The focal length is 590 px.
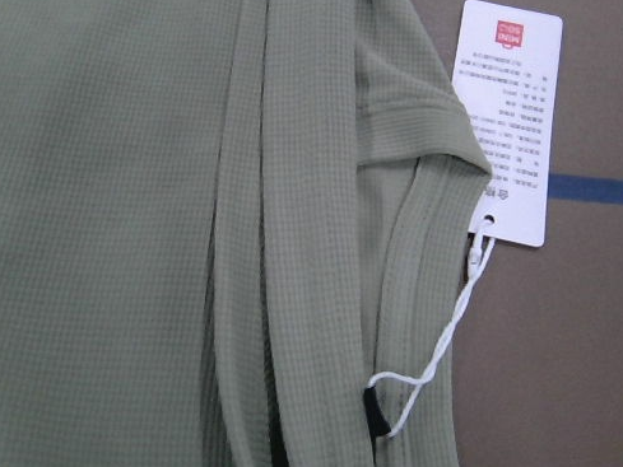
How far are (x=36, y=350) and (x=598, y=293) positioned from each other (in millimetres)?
187

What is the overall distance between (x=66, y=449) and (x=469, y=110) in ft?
0.594

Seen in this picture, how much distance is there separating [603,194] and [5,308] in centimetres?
21.0

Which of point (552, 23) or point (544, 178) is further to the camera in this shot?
point (552, 23)

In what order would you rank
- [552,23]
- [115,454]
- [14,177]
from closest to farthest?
[115,454] < [14,177] < [552,23]

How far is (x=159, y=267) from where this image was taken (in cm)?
19.0

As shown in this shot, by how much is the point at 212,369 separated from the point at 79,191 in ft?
0.245

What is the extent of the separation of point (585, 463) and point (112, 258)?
0.165 metres

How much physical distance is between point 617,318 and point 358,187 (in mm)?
100

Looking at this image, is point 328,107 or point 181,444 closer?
point 181,444

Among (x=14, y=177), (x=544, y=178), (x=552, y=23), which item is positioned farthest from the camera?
(x=552, y=23)

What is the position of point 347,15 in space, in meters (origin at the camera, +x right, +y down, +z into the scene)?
(0.014, -0.084, 0.230)

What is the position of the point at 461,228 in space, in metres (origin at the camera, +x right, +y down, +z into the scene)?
(0.052, -0.002, 0.205)

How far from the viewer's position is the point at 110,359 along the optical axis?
0.179 metres

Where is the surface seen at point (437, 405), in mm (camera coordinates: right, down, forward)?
(40, 54, 186)

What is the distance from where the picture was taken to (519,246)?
21.1 cm

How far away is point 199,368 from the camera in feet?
0.593

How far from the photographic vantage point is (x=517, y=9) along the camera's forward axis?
24.5cm

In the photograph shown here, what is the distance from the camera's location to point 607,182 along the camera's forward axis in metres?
0.222

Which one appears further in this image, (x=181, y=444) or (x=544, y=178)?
(x=544, y=178)

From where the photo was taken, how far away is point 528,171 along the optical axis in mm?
220

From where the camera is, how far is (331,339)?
0.185 m

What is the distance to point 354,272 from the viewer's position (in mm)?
193
